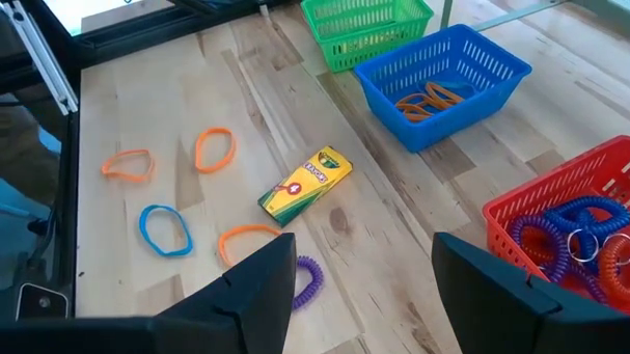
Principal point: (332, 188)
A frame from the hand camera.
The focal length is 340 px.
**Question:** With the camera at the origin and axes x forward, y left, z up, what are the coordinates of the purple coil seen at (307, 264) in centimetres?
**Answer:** [29.7, 2.7, -6.9]

